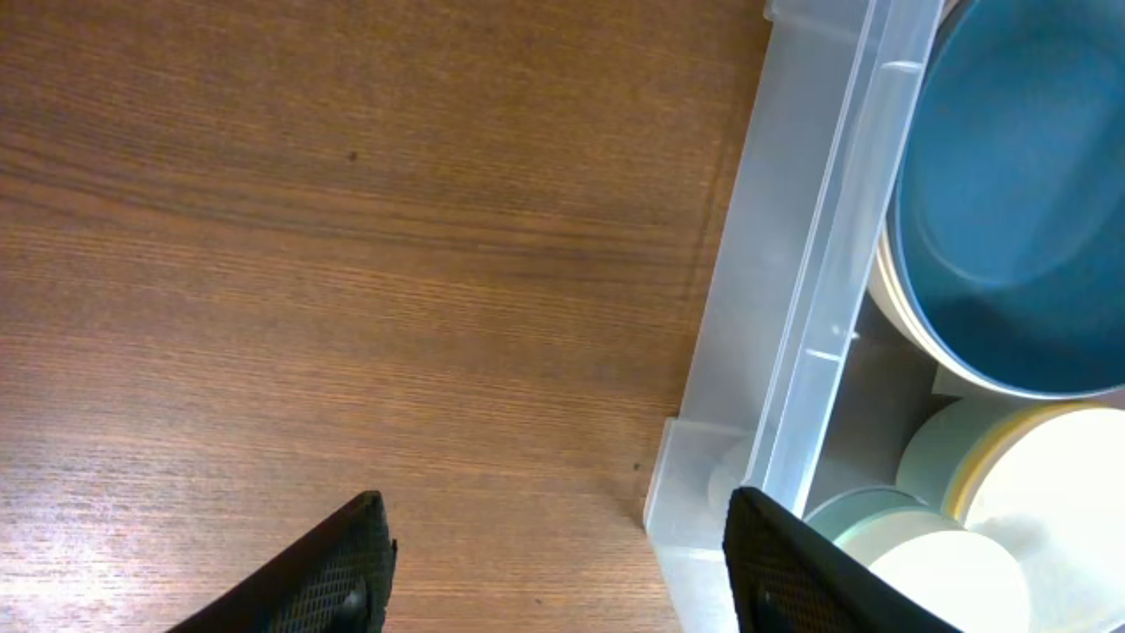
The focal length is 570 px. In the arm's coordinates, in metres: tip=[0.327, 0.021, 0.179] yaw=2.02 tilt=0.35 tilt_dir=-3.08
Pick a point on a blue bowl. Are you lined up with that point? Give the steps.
Blue bowl: at (1006, 222)
Spot straight below the gripper: (509, 334)
Error right in the image: about 0.248 m
Error up in the image: about 0.058 m
Image right, in the arm's axes = (cos(yaw), sin(yaw)) = (cos(2.02), sin(2.02)) = (-0.434, 0.901)
Image up, in the arm's axes = (-sin(yaw), cos(yaw)) = (-0.901, -0.434)
Move = error right * image right + error up * image up = 0.248 * (-0.434, 0.901) + 0.058 * (-0.901, -0.434) = (-0.160, 0.198) m
Target = tip + move = (0.327, 0.021) + (-0.160, 0.198) = (0.167, 0.219) m
Length of the move = sqrt((-0.160)^2 + 0.198^2) = 0.255 m
Lined up (within 0.02 m)? 0.255 >= 0.02, so no
